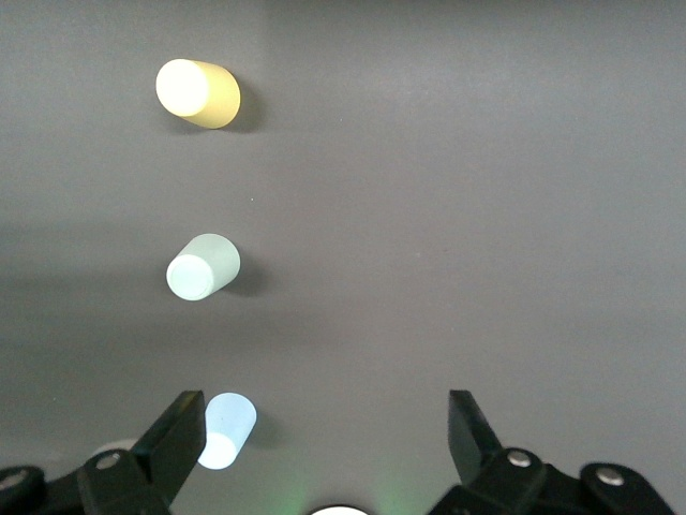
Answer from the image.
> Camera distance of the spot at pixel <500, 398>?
24.5 in.
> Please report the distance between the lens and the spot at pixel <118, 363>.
Looks like 23.9 in.
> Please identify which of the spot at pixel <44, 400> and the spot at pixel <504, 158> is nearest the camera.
Looks like the spot at pixel <504, 158>.
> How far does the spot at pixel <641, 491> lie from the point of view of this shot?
Estimated at 3.6 in.
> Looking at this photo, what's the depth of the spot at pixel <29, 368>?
About 24.0 in from the camera.
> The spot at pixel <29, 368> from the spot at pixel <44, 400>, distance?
approx 2.2 in
